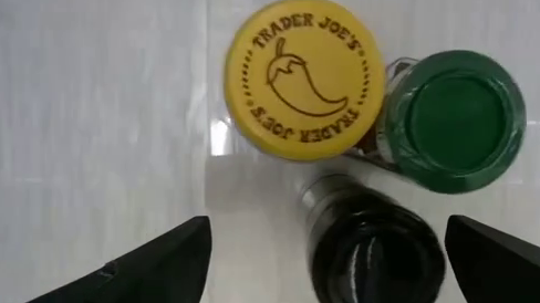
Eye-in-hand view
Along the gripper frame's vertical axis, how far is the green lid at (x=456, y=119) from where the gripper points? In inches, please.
up 1.3 in
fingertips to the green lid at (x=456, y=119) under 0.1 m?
yes
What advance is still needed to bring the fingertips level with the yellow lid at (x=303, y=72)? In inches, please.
about 0.6 in
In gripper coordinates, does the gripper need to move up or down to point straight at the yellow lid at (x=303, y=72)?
up
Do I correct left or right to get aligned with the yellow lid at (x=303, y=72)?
left
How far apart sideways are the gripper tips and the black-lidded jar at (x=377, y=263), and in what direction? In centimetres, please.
right 1.3 cm
